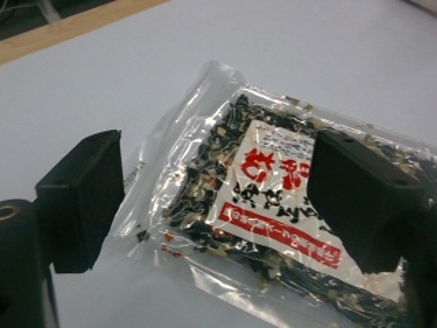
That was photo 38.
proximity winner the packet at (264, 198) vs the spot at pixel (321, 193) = the spot at pixel (321, 193)
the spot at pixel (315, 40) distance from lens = 332 mm
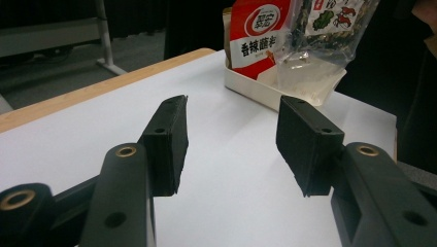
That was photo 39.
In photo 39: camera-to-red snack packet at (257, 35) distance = 465 mm
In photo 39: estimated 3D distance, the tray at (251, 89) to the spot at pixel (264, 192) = 236 mm
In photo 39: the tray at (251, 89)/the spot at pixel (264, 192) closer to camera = the spot at pixel (264, 192)
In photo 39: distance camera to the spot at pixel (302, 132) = 87 mm
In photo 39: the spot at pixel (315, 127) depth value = 81 mm
